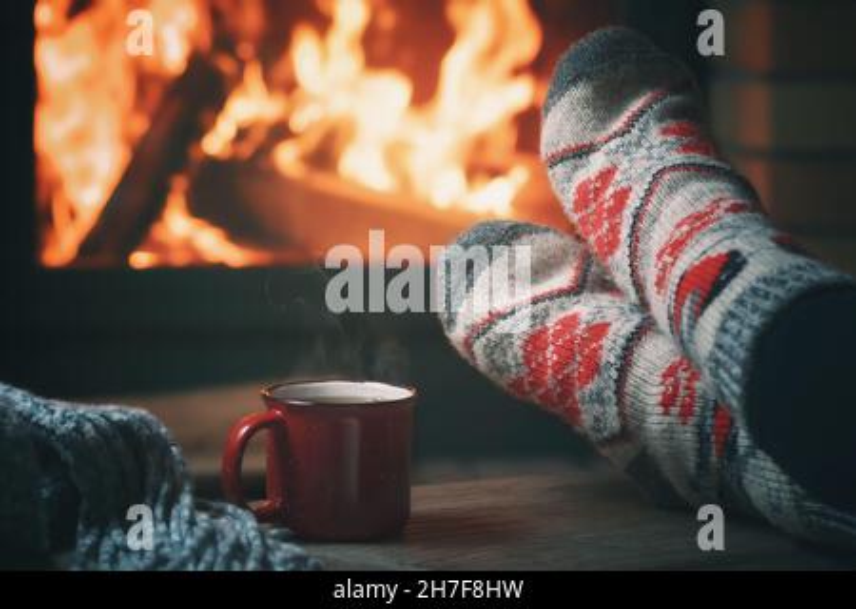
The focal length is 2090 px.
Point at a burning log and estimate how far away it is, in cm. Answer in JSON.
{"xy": [337, 208], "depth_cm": 200.1}
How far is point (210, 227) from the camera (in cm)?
198.9
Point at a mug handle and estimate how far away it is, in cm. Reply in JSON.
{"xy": [236, 463], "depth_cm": 127.7}
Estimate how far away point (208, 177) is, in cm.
198.8
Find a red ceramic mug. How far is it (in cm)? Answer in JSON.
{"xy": [330, 457], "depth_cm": 127.1}
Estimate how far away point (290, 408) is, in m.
1.276
